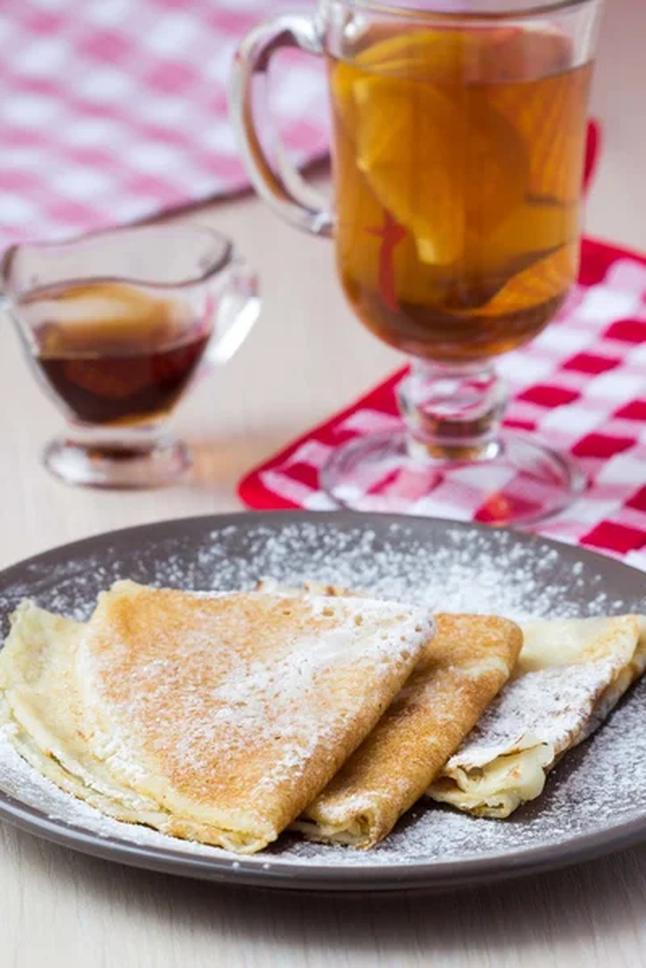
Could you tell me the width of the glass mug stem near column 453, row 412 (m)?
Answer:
Looks like 0.030 m.
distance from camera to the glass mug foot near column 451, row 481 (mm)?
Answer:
It's roughly 738 mm from the lens.
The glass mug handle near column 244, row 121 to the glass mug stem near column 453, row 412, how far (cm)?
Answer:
My estimate is 9.9 cm.
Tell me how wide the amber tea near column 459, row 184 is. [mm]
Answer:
I'd say 62 mm.
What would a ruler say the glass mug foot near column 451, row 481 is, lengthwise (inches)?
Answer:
It comes to about 2.8 in.
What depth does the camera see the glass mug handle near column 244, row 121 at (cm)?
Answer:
74.8 cm from the camera.
